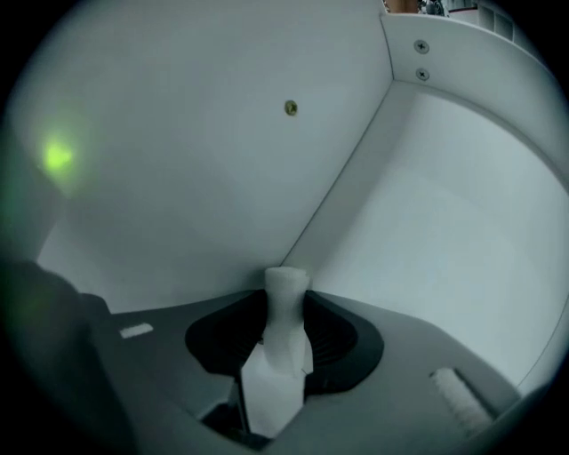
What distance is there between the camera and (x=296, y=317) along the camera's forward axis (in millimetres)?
96

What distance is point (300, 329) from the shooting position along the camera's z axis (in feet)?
0.323

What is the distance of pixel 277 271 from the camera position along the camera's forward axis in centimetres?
9.8

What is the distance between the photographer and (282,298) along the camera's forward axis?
96mm

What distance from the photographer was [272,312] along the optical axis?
0.325ft

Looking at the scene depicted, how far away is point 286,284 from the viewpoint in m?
0.095

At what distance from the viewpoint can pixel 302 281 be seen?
3.82 inches

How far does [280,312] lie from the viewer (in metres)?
0.097
